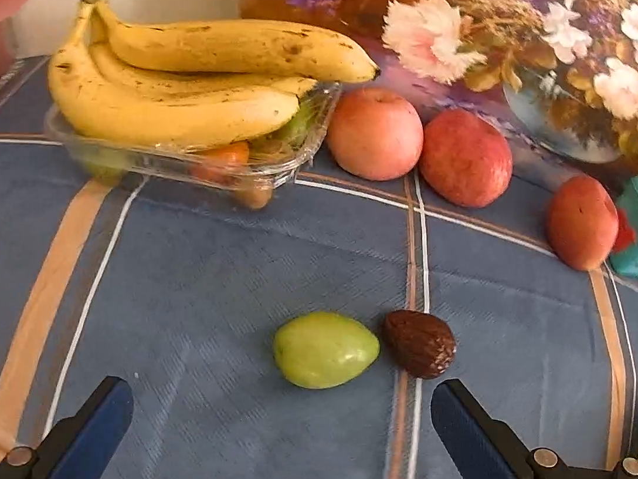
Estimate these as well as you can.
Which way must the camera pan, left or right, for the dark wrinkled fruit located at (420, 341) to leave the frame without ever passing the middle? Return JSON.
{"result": "left"}

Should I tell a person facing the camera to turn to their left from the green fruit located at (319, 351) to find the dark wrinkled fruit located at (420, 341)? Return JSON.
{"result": "yes"}

